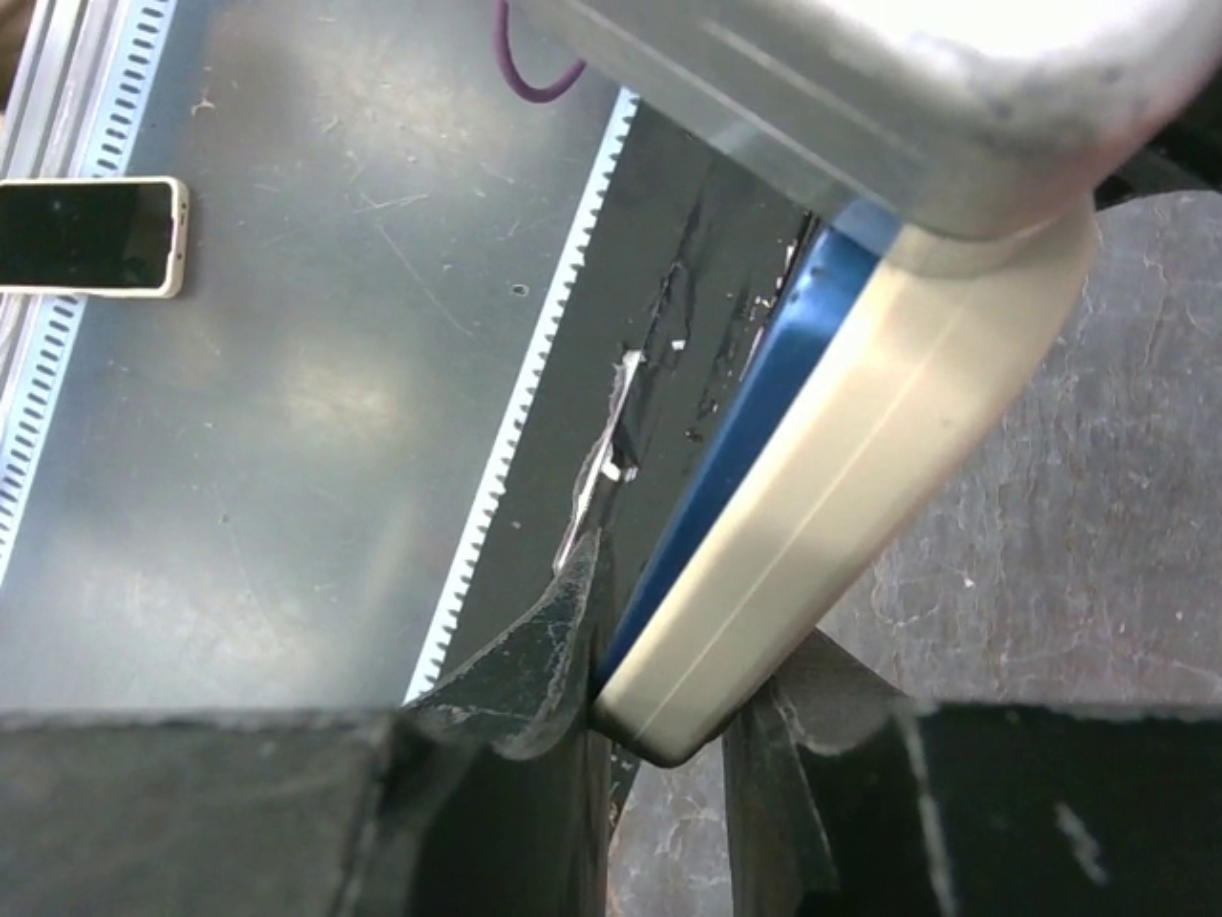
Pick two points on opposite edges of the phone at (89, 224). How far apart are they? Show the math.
True size ≈ 7.8 cm
Edge pixels: (89, 180), (89, 293)
Size in pixels = 293 - 180 = 113 px
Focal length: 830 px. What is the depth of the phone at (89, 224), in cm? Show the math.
Depth = focal length · true size / size in pixels = 830 · 7.8 / 113 = 57.3 cm
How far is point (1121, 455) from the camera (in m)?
0.400
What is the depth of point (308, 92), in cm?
52.8
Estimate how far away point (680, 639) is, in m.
0.078
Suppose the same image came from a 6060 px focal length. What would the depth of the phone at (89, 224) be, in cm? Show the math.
Depth = focal length · true size / size in pixels = 6060 · 7.8 / 113 = 418.3 cm
